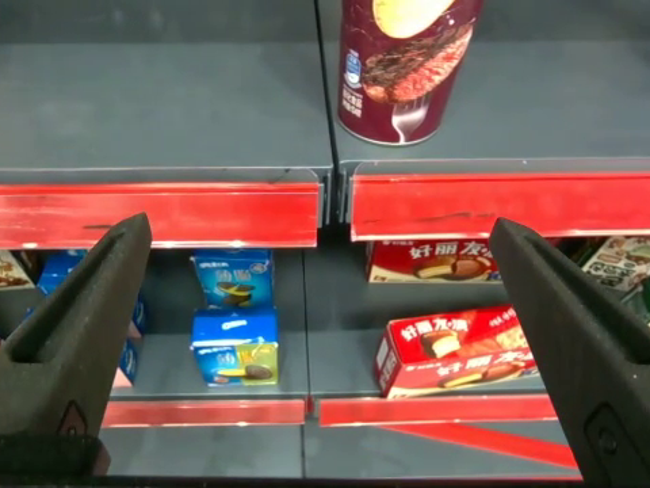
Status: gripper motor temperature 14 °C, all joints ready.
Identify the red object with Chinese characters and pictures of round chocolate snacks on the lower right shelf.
It is a box of chocolate snack pies.
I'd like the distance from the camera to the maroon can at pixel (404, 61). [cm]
23.1
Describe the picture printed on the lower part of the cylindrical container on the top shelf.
Sliced meat and a fork
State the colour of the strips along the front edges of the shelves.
The strips along the shelf edges are red.
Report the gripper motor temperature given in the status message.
14 °C
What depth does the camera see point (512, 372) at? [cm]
57.4
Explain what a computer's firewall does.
A firewall monitors network traffic and blocks connections that break its security rules.
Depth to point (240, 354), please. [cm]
49.2
